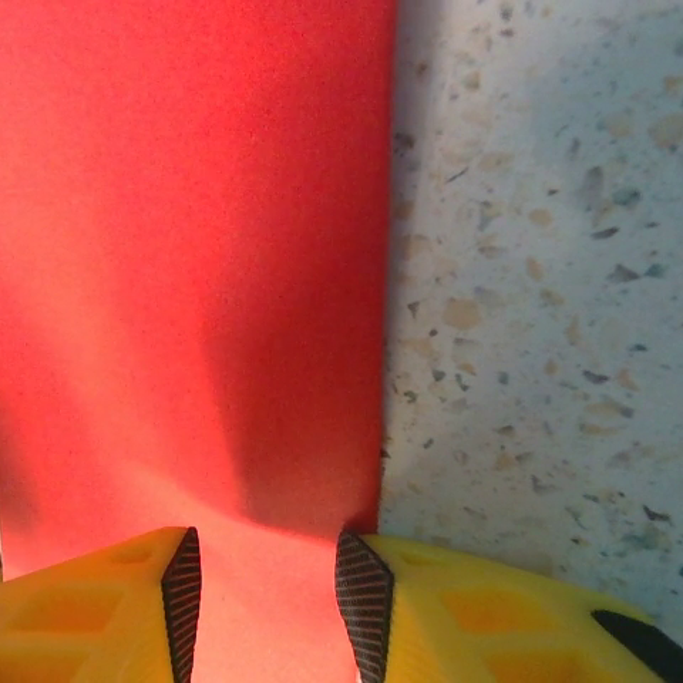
Question: How far off are the gripper fingertips from the red sheet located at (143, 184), in inches? Return JSON.
Answer: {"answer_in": 2.5}

